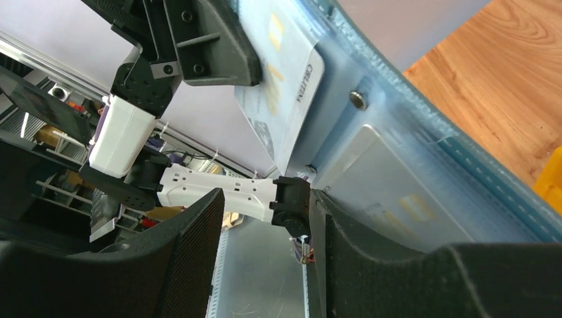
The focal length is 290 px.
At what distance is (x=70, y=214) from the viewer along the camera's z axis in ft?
13.433

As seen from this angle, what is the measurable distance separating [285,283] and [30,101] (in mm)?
680

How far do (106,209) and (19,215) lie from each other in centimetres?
452.1

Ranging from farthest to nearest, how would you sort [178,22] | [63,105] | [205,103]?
[205,103]
[63,105]
[178,22]

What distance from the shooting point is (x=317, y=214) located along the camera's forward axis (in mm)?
118

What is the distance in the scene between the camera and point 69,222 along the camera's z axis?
4.021 meters

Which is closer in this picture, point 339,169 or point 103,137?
point 339,169

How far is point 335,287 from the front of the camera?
83 millimetres

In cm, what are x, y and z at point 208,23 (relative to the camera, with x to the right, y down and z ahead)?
(-3.6, -7.0, 14.7)

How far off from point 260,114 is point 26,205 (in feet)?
16.770

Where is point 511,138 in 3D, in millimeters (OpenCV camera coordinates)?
(310, -26, 375)

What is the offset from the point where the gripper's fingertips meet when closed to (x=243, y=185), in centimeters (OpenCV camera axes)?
(-5.3, 2.8, 33.8)

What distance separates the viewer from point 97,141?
38.6 centimetres

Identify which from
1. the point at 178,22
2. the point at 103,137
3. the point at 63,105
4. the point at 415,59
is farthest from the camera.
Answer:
the point at 415,59

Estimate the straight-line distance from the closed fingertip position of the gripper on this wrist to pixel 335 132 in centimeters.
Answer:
5.3

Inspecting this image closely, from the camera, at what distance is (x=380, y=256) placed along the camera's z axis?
65 millimetres

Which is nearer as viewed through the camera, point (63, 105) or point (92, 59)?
point (63, 105)

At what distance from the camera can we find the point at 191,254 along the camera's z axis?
91 millimetres

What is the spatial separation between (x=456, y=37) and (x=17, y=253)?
67.4 cm

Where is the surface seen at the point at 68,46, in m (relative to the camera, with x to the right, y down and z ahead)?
(-0.467, -0.246, 0.628)

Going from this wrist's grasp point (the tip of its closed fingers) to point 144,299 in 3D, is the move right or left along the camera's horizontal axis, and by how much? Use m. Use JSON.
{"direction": "left", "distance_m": 0.023}

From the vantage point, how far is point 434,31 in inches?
22.88

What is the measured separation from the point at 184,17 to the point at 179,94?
1.907 ft

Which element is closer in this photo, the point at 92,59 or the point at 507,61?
the point at 507,61

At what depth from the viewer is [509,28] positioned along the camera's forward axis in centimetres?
45.7

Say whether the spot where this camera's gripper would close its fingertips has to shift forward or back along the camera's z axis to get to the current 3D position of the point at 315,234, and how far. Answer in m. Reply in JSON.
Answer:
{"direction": "back", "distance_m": 0.031}

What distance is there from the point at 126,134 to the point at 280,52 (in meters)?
0.323
